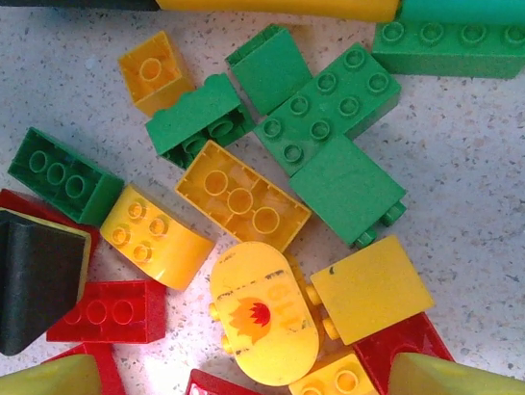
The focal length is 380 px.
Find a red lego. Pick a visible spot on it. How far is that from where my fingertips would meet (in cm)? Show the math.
Where the fingertips would meet: at (243, 374), depth ≈ 9.3 cm
Red lego: at (115, 311), depth ≈ 19.7 cm
Ahead = object depth − fingertip depth = 19.7 − 9.3 = 10.4 cm
Right of the fingertips ≈ -6.5 cm
Down from the fingertips ≈ 0.6 cm
Distance = √(ahead² + right² + down²) = √(10.4² + (-6.5)² + 0.6²) = 12.3 cm
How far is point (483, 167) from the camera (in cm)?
17.1
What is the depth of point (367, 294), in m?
0.15
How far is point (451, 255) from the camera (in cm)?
17.2
